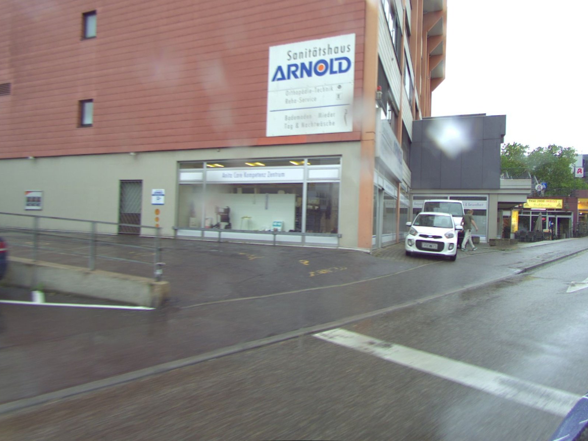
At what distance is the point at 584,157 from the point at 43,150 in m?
94.9

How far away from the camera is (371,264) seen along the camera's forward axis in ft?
31.7

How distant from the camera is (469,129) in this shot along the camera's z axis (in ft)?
76.6

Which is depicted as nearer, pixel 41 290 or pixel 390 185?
pixel 41 290

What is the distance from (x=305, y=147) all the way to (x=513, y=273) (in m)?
7.02

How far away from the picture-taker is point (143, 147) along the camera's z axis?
1456cm

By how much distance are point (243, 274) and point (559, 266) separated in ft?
32.5

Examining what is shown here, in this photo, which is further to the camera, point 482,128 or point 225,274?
point 482,128

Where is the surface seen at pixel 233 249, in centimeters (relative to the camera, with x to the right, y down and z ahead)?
(-176, 81, 1071)

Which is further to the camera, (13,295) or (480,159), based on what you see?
(480,159)

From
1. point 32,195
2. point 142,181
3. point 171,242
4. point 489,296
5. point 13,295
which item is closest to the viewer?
point 13,295

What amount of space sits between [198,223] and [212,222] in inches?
22.4

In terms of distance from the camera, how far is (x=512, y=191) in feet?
73.9

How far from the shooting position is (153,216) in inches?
568

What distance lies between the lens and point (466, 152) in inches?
919

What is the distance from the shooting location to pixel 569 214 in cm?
3174

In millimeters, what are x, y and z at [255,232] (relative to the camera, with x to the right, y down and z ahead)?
(-1305, 391, 12439)

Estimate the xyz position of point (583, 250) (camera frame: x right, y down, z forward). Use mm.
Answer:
(13326, 1315, 16544)

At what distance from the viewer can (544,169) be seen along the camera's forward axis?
215ft

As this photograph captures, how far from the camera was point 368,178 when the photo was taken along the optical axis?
1120 cm

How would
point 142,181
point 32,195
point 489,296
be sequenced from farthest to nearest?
point 489,296 > point 32,195 > point 142,181

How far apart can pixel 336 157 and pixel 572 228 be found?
30.5m

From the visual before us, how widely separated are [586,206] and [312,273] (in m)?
35.0
